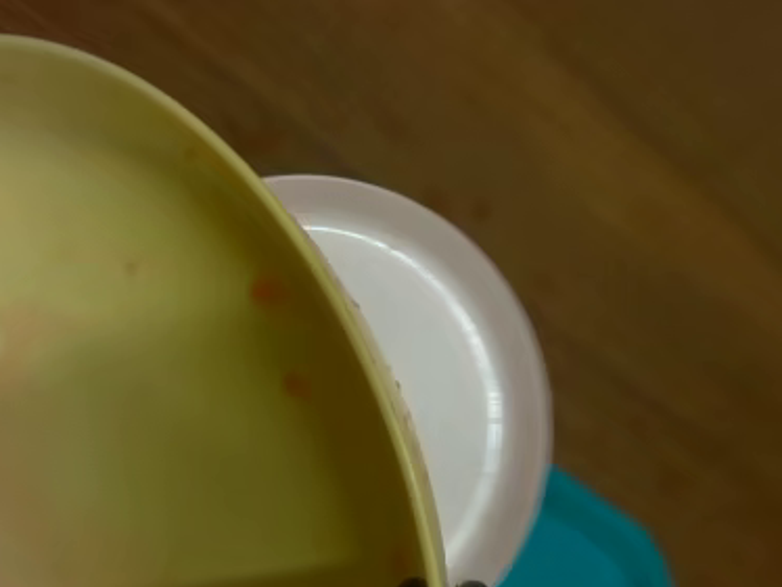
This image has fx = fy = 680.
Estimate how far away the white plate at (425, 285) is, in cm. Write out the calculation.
Actual size ≈ 15.4 cm
Opposite edges: (366, 184), (526, 531)
Size in pixels = sqrt((526 - 366)^2 + (531 - 184)^2) = 382 px
Distance = focal length * actual size / size in pixels = 680 * 15.4 / 382 = 27.4 cm
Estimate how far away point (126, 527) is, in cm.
11.2
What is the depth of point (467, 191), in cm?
34.6
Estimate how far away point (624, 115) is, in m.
0.412
